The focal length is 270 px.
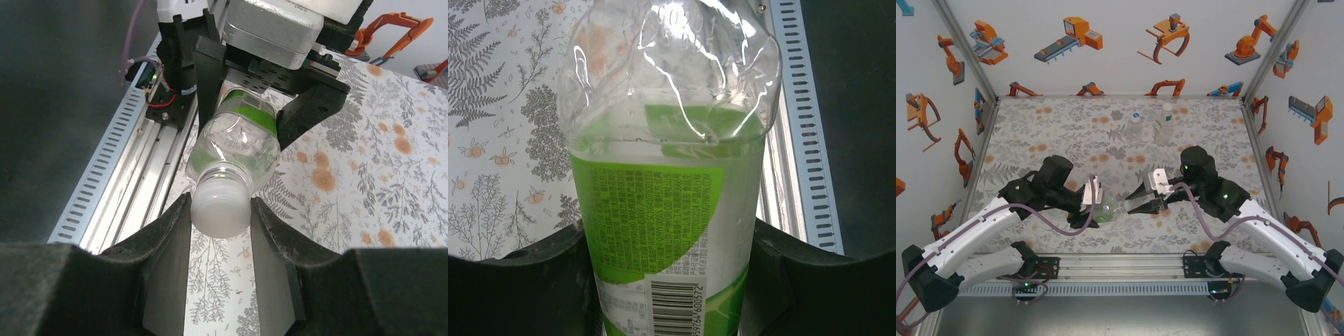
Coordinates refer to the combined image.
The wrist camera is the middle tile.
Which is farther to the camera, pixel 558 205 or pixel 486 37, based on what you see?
pixel 486 37

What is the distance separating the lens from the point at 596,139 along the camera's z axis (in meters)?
0.061

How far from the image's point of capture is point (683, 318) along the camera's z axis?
7.9 centimetres

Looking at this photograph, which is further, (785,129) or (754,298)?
(785,129)

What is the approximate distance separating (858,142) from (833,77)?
0.292ft

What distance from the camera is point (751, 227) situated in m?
0.078

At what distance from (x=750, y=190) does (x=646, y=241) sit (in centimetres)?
2.8

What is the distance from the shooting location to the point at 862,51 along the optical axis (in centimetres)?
35.0

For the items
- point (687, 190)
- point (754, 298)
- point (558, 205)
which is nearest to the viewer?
point (687, 190)

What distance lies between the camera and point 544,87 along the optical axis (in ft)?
1.109

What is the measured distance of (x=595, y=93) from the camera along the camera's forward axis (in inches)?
2.60

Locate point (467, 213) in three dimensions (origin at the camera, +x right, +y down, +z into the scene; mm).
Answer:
(-236, 53, 317)

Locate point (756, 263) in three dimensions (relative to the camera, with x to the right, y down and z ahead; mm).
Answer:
(27, 29, 85)

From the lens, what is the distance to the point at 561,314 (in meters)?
0.072

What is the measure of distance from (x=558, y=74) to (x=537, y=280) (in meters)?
0.334

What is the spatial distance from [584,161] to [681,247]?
0.031m

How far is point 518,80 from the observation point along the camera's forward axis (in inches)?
13.34
